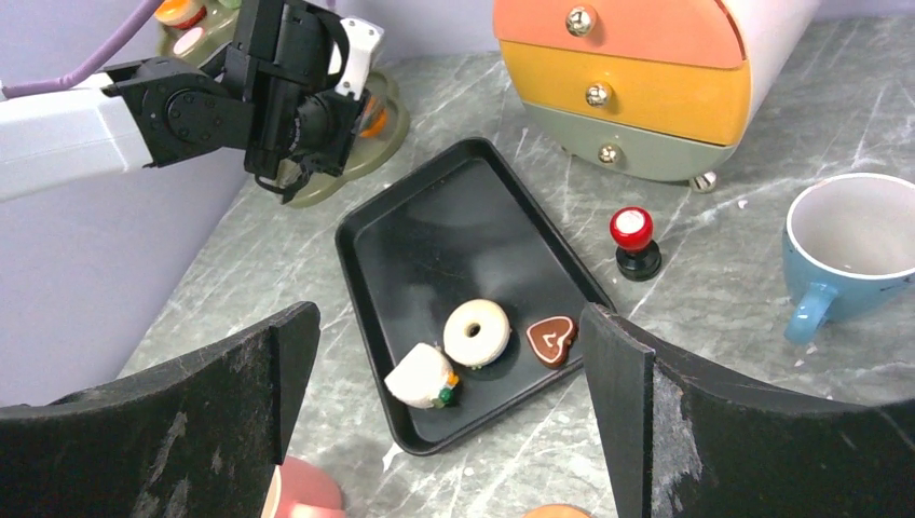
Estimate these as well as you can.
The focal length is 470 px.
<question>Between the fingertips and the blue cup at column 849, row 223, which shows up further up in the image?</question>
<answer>the blue cup at column 849, row 223</answer>
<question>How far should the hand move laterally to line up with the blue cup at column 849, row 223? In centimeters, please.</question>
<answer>28.8 centimeters right</answer>
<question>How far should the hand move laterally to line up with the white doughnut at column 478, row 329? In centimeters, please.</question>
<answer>1.8 centimeters right</answer>
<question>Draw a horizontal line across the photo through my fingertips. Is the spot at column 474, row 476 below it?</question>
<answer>yes</answer>
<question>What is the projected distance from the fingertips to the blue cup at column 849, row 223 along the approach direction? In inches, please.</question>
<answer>6.2 inches</answer>
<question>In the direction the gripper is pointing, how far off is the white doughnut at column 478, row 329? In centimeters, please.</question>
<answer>17.0 centimeters</answer>
